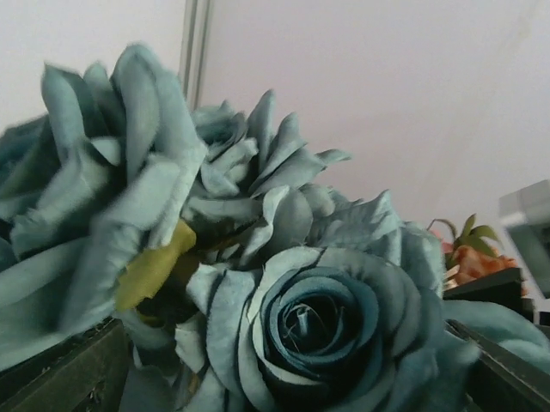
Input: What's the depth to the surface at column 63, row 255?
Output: The depth is 8.9 centimetres.
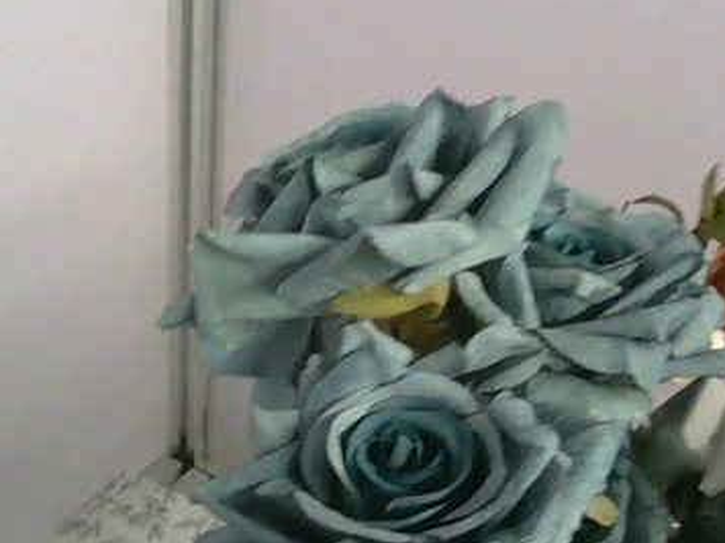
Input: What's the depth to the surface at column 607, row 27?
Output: The depth is 52.6 centimetres.
